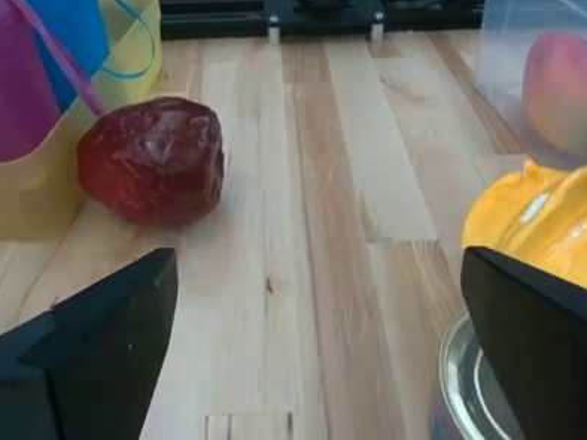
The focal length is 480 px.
Which gripper-frame move puts the fingers right at the can? (Unit: cm)
5.6 right, 8.2 down, 3.4 forward
